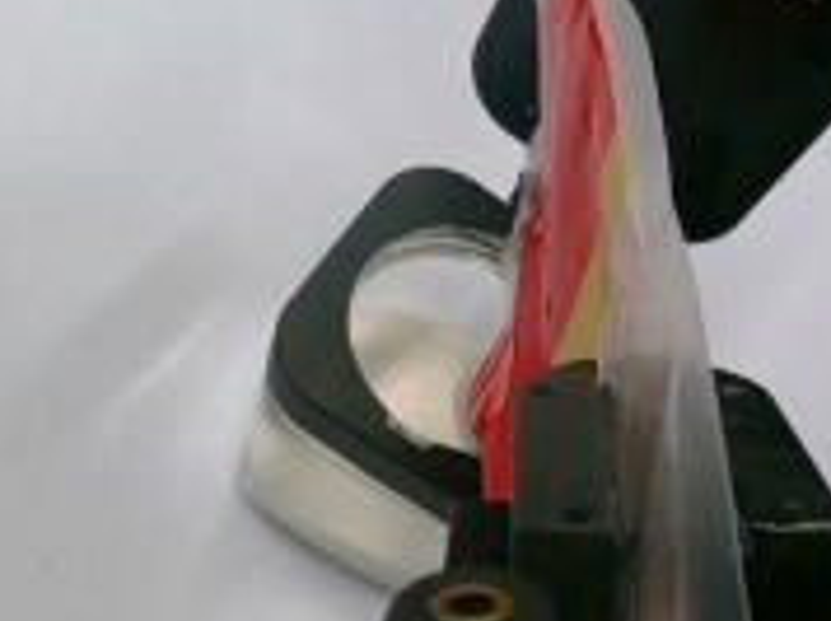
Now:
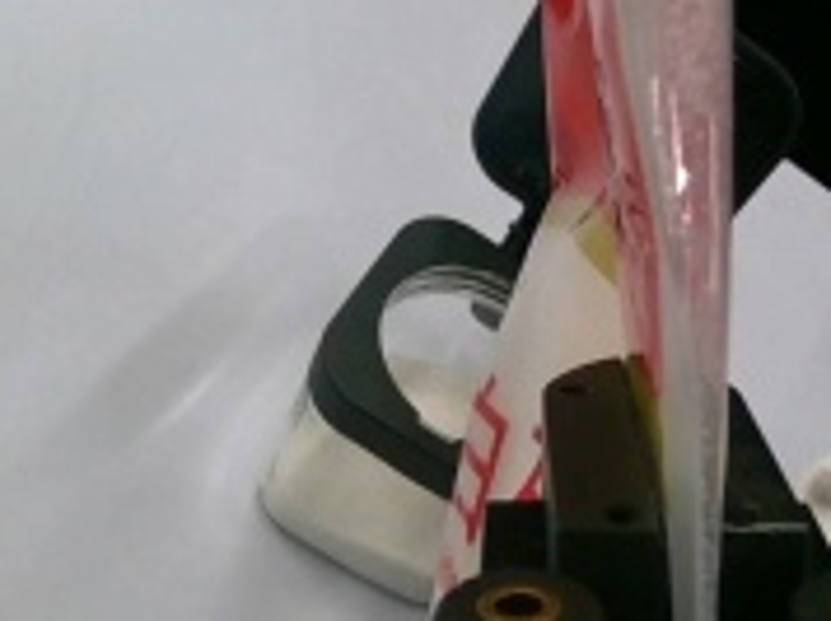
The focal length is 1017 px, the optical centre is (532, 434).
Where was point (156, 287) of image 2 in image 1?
[136, 230]
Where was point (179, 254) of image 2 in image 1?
[165, 191]
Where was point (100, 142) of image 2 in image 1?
[81, 60]
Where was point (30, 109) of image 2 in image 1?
[3, 23]
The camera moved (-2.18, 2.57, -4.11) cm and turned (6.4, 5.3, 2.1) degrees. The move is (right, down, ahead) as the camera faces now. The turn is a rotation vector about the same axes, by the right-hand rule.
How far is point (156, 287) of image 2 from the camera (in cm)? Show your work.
Same point in image 1: (136, 230)
Lens distortion: small
Without the rotation = (136, 230) rotated by (-6.4, -5.3, -2.1) degrees = (25, 357)
Shift in x = 25 - 156 = -131 px
Pixels from centre = 25 - 532 = -507 px
Depth = (focal length * move right - pixels from centre * move ahead) / shift = (1017 * (-2.18) - (-507) * (-4.11)) / (-131) = (-2217.06 - 2083.77) / (-131) = -4300.83 / (-131) = 32.8 cm
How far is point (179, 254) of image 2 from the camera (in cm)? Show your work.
Same point in image 1: (165, 191)
Lens distortion: small
Without the rotation = (165, 191) rotated by (-6.4, -5.3, -2.1) degrees = (56, 317)
Shift in x = 56 - 179 = -123 px
Pixels from centre = 56 - 532 = -476 px
Depth = (focal length * move right - pixels from centre * move ahead) / shift = (1017 * (-2.18) - (-476) * (-4.11)) / (-123) = (-2217.06 - 1956.36) / (-123) = -4173.42 / (-123) = 33.9 cm
